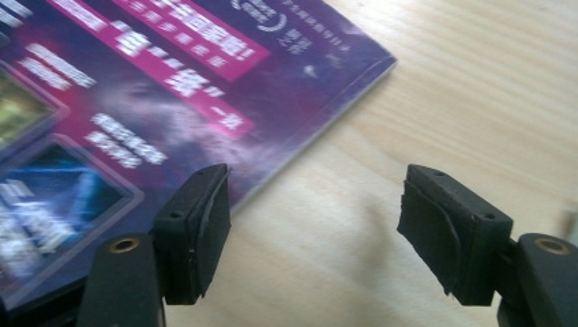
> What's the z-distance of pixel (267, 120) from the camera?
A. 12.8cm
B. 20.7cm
A
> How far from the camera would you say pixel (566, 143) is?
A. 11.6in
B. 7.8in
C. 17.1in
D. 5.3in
D
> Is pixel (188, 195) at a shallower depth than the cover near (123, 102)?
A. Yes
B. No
A
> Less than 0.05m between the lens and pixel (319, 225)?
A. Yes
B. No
B
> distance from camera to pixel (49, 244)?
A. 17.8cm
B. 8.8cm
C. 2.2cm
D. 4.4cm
B
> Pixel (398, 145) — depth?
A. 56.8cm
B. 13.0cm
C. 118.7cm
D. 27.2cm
B
